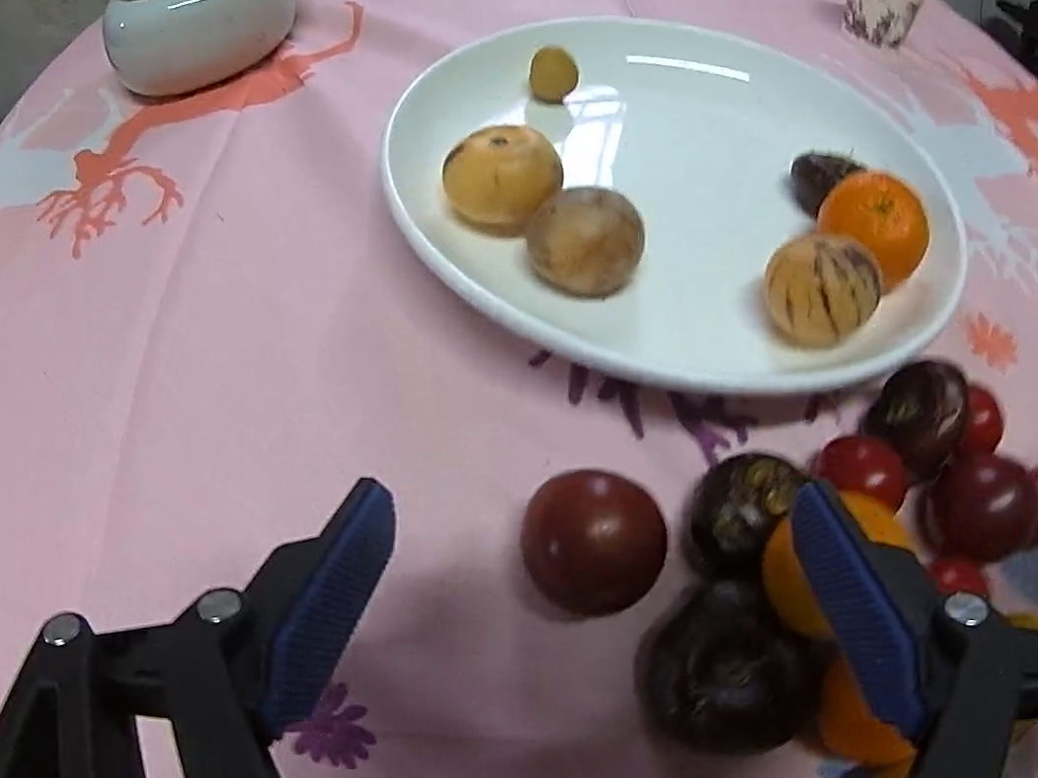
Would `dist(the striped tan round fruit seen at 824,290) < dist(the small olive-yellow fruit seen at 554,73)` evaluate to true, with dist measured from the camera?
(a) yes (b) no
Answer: (a)
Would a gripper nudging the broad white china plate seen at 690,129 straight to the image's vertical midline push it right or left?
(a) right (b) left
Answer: (b)
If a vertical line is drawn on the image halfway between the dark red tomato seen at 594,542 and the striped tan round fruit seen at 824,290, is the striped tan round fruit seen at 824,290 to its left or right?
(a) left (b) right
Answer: (b)
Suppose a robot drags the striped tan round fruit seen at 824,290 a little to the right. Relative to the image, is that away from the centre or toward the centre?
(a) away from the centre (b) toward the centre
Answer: (a)
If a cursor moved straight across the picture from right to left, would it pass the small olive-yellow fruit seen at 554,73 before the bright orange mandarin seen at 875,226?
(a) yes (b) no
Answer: (b)
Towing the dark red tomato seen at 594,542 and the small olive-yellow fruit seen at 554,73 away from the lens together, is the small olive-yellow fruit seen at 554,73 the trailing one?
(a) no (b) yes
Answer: (a)
